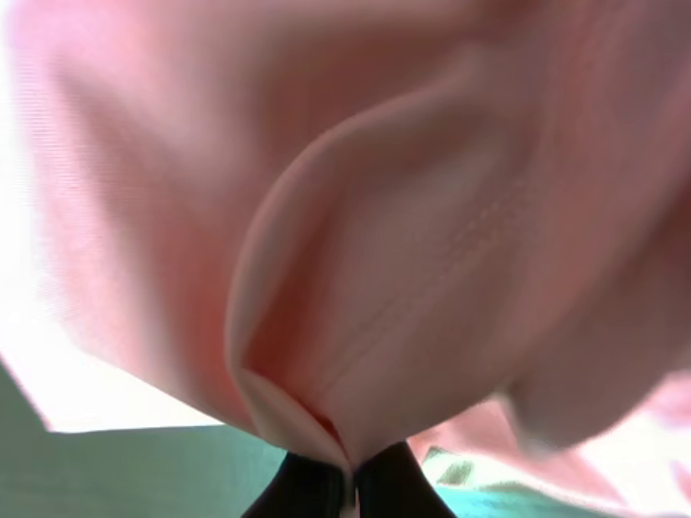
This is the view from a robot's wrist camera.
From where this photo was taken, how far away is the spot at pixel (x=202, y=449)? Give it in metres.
0.146 metres
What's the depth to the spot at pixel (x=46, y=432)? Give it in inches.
6.1 inches
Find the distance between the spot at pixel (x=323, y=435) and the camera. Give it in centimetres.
7.4 centimetres
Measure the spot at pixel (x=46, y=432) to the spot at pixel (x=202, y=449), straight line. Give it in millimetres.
55 millimetres
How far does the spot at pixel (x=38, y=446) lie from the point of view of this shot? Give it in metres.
0.157 metres
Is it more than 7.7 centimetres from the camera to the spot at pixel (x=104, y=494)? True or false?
True
